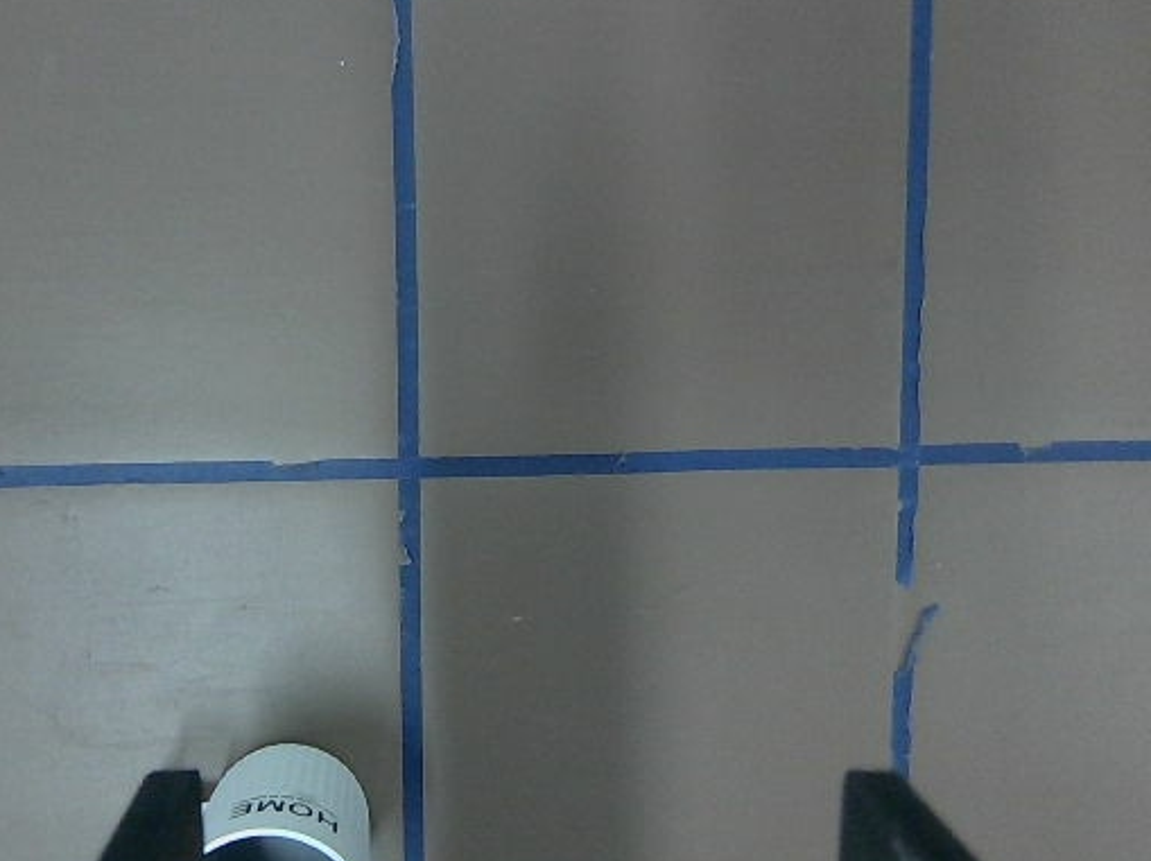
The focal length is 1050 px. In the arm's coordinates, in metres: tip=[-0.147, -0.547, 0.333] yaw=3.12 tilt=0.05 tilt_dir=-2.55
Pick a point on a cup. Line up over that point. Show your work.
Cup: at (283, 819)
Where the gripper would land: (431, 490)
Error right in the image ≈ -0.064 m
Error up in the image ≈ -0.125 m
Image right, in the arm's axes = (cos(yaw), sin(yaw)) = (cos(3.12), sin(3.12)) = (-1.000, 0.022)
Image up, in the arm's axes = (-sin(yaw), cos(yaw)) = (-0.022, -1.000)
Move = error right × image right + error up × image up = -0.064 × (-1.000, 0.022) + (-0.125) × (-0.022, -1.000) = (0.067, 0.124) m
Target = tip + move = (-0.147, -0.547) + (0.067, 0.124) = (-0.080, -0.423) m
Length of the move = √(0.067² + 0.124²) = 0.141 m
Already lined up (within 0.02 m)? 0.141 ≥ 0.02, so no
